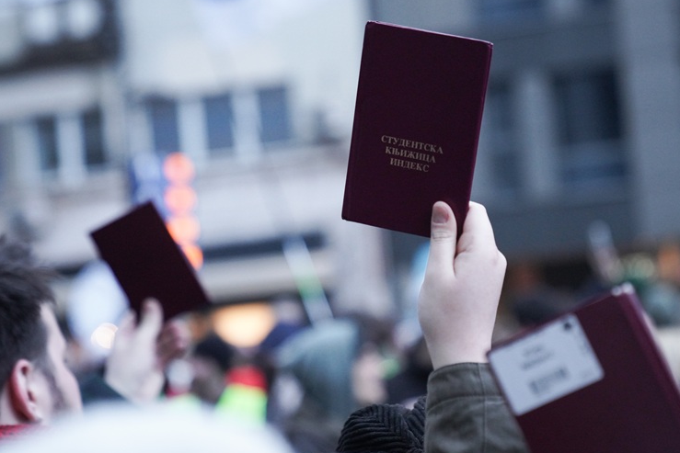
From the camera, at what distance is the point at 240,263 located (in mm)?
18220

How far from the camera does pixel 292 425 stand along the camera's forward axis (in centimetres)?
381

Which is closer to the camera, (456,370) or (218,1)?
(456,370)

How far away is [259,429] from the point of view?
0.89 metres

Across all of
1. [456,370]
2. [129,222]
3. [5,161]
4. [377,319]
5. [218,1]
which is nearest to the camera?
[456,370]

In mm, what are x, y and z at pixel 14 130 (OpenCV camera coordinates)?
(-6844, -2011, 19915)

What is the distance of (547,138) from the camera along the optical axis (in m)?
17.5

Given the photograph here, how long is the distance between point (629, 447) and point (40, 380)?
1325 millimetres

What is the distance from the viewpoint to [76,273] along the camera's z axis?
758 inches

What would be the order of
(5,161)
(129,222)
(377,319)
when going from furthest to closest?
(5,161) > (377,319) > (129,222)

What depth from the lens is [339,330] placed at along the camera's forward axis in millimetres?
4411

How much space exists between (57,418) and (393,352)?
4.43 meters

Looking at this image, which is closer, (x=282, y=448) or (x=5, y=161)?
(x=282, y=448)

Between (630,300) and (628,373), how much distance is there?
0.30 ft

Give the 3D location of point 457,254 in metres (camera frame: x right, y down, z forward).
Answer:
(0.19, 0.05, 1.49)

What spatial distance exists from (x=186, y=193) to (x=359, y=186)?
13156 mm

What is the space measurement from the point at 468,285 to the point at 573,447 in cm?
31

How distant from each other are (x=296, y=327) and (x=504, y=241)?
34.1 feet

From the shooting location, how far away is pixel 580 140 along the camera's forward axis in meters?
17.6

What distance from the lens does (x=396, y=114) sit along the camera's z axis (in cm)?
160

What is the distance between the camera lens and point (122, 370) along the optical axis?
8.75 feet

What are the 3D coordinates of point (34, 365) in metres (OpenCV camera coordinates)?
(-0.65, 0.30, 2.03)

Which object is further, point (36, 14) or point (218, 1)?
point (36, 14)
